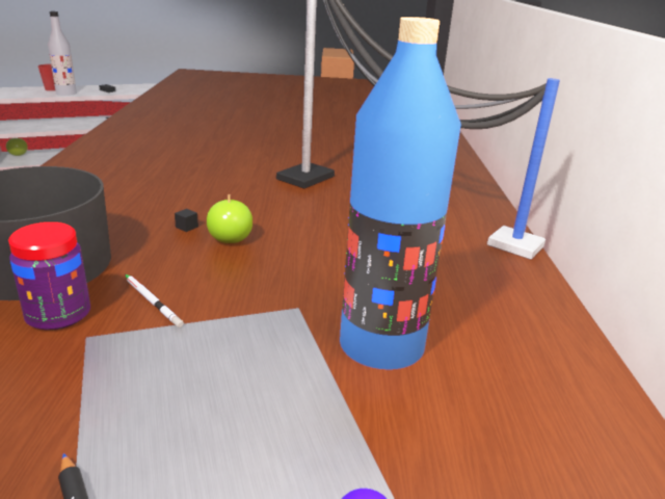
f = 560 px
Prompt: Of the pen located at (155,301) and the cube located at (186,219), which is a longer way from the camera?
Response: The cube

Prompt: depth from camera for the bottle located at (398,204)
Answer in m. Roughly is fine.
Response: 0.47 m

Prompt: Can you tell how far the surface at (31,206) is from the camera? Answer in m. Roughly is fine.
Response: 0.73 m

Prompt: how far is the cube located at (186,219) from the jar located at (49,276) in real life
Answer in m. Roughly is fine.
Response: 0.26 m

